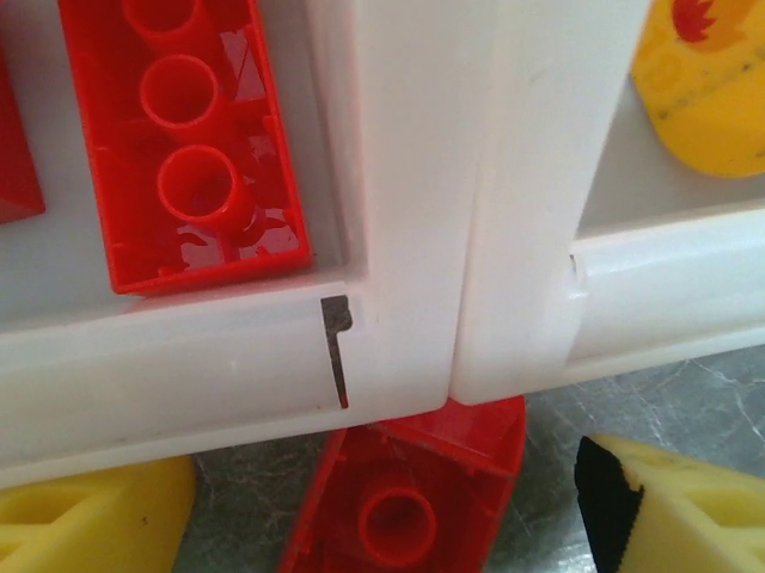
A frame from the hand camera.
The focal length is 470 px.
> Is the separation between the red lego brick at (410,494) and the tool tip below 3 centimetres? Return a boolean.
true
